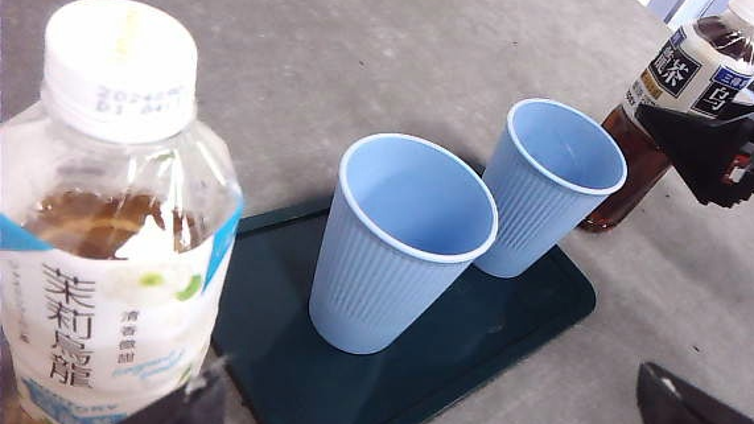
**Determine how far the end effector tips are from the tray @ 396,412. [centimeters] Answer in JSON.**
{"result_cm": 22.0}

